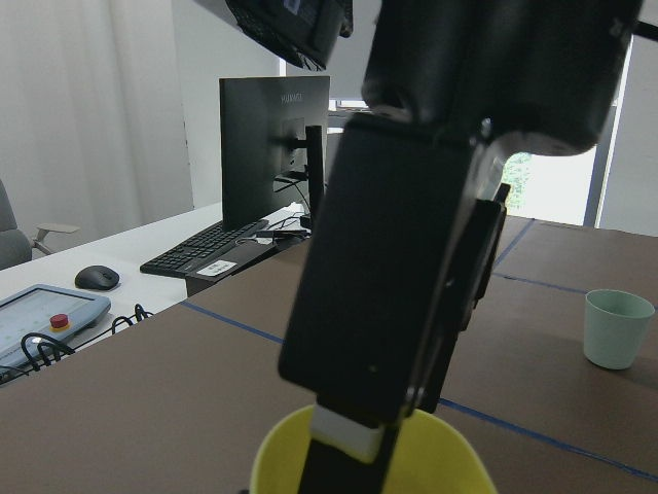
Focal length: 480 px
Suppose two grippers wait at opposite side edges of the image. Which one, left or right, has the longer reach to the yellow cup at 428,453? Format: JSON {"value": "left"}
Suppose the image is rotated so its left edge becomes the top edge. Would the yellow cup at 428,453 be above or below the monitor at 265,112? Format: JSON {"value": "below"}
Is the monitor the wrong answer to 'which is more to the left in this image, the monitor or the green cup at 618,316?'
Format: JSON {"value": "no"}
In a depth map where nearer surfaces are rendered brighter, which of the monitor or the green cup at 618,316 would appear brighter? Format: JSON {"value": "the green cup"}
